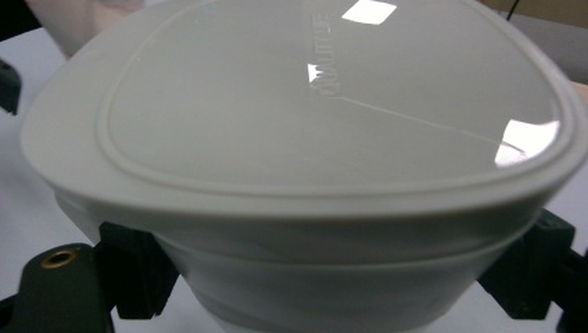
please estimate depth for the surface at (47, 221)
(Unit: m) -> Estimated at 0.208 metres.
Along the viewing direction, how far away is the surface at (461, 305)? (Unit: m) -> 0.161 metres, roughly.
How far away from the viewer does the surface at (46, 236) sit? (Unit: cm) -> Roughly 20.0 centimetres from the viewpoint.
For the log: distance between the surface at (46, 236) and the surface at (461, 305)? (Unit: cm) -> roughly 25.9 centimetres
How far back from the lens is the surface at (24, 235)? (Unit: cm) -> 20.1 centimetres, roughly.
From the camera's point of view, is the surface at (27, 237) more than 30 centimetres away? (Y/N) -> N
